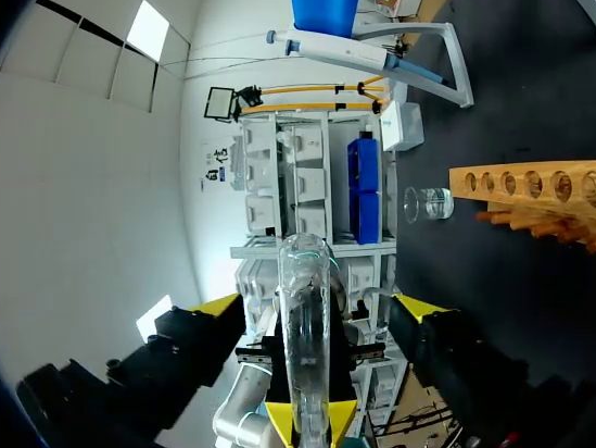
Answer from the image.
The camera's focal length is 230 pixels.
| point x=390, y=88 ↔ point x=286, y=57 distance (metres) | 2.2 |
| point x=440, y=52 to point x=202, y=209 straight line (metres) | 2.6 |
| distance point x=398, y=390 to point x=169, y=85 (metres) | 4.8 |
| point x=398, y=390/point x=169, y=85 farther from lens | point x=398, y=390 |
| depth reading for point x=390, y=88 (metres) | 0.5 |
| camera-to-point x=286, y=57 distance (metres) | 2.1 |
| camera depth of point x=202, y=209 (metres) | 2.5 |
